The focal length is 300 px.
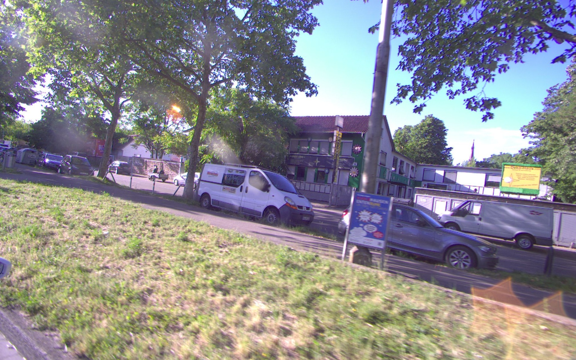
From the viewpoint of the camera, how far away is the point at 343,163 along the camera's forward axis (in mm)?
29119

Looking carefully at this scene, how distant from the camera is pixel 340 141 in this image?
24.2 meters

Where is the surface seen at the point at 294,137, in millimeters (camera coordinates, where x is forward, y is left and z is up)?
(32554, -567, 5333)

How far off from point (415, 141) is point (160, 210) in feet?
199

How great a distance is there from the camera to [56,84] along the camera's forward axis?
16.0 meters

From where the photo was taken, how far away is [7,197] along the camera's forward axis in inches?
311

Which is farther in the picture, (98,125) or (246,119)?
(98,125)

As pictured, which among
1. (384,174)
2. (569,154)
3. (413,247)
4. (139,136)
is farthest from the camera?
(139,136)

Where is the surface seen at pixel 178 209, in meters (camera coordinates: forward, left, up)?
(10.51, 3.94, -0.72)

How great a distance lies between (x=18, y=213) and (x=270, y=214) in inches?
254

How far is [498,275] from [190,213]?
8732mm

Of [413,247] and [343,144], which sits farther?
[343,144]

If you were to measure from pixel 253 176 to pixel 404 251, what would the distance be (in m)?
5.82

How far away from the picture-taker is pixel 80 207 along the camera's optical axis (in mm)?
7893

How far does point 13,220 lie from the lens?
570 cm

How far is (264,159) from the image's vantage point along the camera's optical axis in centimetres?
2844

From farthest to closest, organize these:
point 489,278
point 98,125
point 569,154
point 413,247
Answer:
1. point 98,125
2. point 569,154
3. point 413,247
4. point 489,278

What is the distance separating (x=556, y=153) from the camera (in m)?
29.5

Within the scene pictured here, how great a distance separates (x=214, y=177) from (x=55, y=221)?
6.35 m

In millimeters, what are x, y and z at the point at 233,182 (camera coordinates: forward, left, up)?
(13700, 2589, 236)

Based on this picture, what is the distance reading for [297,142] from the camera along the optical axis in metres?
32.4

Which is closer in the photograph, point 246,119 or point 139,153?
point 246,119

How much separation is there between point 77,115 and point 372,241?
58110 millimetres
